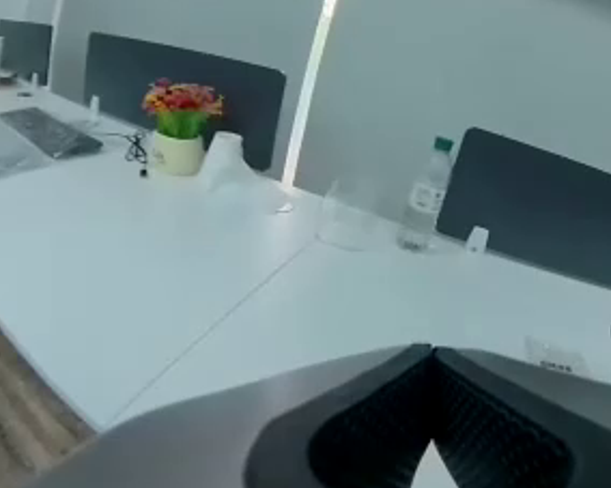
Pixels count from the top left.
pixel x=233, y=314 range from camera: 39.5 cm.
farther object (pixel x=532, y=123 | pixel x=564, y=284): Pixel x=532, y=123.
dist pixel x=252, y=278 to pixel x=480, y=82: 76.2 cm.
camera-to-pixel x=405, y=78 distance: 81.9 cm.
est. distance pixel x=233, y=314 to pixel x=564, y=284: 60.5 cm.
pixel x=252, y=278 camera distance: 46.1 cm.
